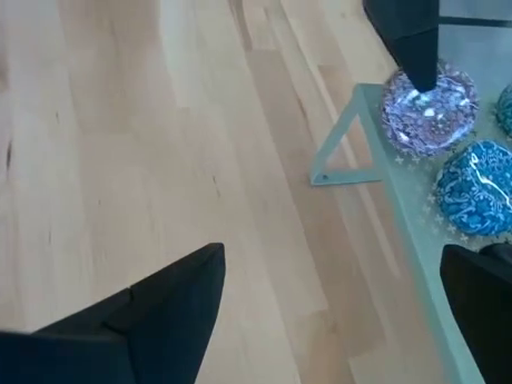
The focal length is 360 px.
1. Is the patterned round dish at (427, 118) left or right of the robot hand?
right
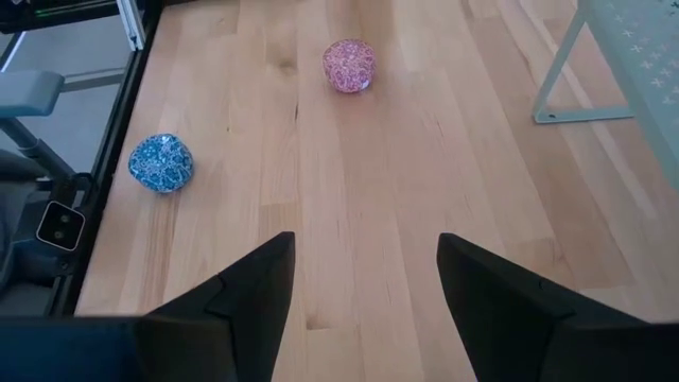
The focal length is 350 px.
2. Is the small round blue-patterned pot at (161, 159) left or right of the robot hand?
left
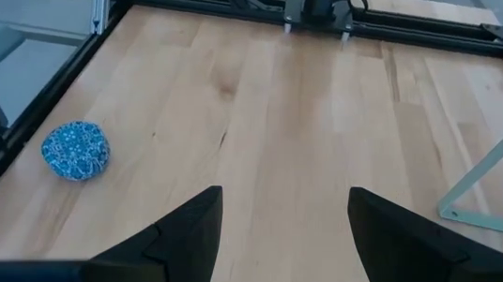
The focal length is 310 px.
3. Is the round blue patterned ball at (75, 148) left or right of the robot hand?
left
